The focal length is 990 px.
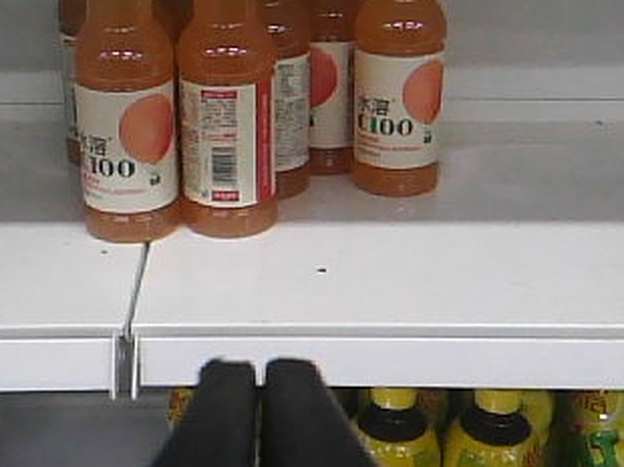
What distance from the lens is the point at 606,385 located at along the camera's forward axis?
0.57 metres

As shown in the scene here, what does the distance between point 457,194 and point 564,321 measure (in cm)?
17.4

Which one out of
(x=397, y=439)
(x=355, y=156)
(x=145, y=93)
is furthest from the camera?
(x=355, y=156)

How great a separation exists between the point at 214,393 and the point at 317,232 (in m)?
0.56

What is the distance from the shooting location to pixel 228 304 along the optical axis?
1.892ft

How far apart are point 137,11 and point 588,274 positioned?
0.32m

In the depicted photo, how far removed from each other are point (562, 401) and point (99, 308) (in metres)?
0.38

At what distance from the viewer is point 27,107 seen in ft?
2.75

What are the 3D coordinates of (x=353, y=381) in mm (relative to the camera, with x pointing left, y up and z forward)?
(-22, -83, 563)

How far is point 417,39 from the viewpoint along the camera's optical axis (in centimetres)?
67.1

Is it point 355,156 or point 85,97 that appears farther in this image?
point 355,156

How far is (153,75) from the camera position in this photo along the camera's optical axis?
600 mm

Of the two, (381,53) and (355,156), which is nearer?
(381,53)

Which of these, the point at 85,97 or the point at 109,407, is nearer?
the point at 85,97

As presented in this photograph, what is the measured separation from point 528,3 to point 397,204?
0.785 ft

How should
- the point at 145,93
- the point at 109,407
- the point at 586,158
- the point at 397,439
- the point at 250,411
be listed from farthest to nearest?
the point at 109,407
the point at 586,158
the point at 397,439
the point at 145,93
the point at 250,411

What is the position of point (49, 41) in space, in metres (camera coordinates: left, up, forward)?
(0.220, 0.161, 0.818)

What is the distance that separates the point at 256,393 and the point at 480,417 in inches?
23.34

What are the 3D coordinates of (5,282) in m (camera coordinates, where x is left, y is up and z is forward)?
(0.185, -0.030, 0.595)

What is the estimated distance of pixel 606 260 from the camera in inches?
24.90

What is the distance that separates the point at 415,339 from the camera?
55.3cm

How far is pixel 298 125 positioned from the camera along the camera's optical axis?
27.40 inches

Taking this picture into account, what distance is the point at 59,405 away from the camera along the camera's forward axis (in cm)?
95.0
